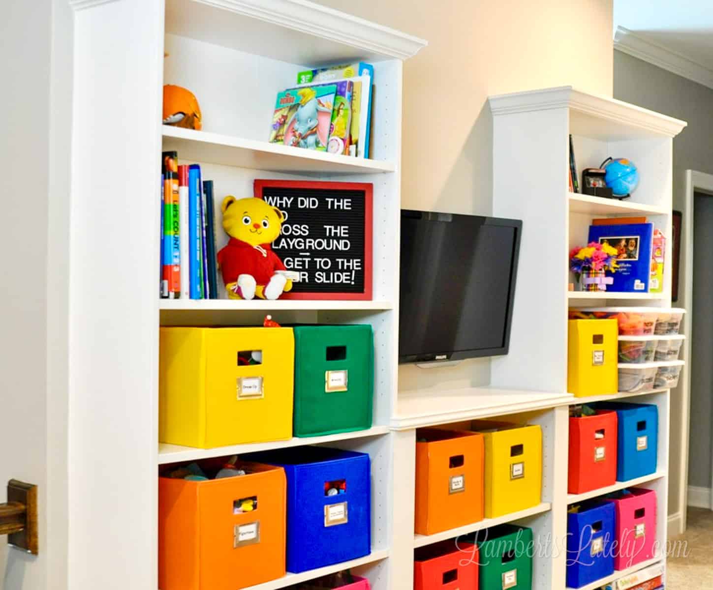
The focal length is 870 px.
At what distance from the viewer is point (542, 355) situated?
319 cm

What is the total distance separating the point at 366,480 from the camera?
2381 millimetres

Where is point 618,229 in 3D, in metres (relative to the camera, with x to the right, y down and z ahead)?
(1.09, -0.27, 3.63)

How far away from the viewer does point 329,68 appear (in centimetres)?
250

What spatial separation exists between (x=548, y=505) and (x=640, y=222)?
1.29 meters

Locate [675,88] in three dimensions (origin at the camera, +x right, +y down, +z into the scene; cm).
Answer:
(197, -128, 538)

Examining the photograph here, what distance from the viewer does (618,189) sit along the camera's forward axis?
362 cm

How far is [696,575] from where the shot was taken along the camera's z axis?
443 cm

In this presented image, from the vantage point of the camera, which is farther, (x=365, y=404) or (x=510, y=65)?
(x=510, y=65)

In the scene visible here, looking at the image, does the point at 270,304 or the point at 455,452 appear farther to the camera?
the point at 455,452

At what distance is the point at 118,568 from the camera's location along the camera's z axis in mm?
1944

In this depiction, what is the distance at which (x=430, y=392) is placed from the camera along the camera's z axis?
304cm

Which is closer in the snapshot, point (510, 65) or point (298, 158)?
point (298, 158)

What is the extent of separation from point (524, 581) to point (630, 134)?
6.15ft

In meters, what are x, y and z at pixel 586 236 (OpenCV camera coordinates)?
(0.98, -0.25, 3.72)

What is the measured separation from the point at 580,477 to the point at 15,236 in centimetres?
215

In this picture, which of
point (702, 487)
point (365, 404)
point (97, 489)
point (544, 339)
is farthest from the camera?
point (702, 487)

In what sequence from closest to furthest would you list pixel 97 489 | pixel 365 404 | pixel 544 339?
pixel 97 489
pixel 365 404
pixel 544 339

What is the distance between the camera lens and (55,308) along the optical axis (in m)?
2.04

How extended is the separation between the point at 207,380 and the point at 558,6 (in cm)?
247

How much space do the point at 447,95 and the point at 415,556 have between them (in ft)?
5.23

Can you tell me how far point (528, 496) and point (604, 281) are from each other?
0.97 m

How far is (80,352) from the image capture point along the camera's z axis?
80.3 inches
